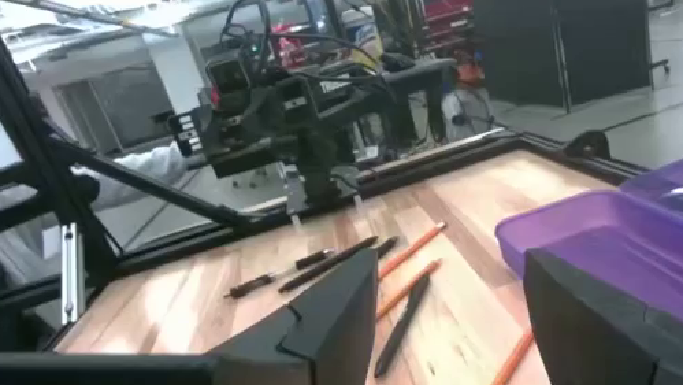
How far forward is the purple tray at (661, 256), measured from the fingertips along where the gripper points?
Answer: About 25.7 cm.
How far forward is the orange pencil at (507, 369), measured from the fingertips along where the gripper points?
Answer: About 16.1 cm.
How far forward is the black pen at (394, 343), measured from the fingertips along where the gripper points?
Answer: About 21.5 cm.
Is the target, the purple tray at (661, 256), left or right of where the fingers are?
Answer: Right.
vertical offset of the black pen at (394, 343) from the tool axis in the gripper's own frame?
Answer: Down 20.0 cm.
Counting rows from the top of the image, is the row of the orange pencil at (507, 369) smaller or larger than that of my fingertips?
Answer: Larger.
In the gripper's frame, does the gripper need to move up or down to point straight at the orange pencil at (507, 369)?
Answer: Down.
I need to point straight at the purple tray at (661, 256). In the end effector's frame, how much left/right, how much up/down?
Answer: Right 21.5 cm / down 14.1 cm.
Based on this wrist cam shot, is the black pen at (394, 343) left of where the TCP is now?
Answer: Yes.
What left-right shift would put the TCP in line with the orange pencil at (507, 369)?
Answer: Right 5.9 cm.
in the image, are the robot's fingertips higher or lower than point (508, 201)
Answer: Lower.
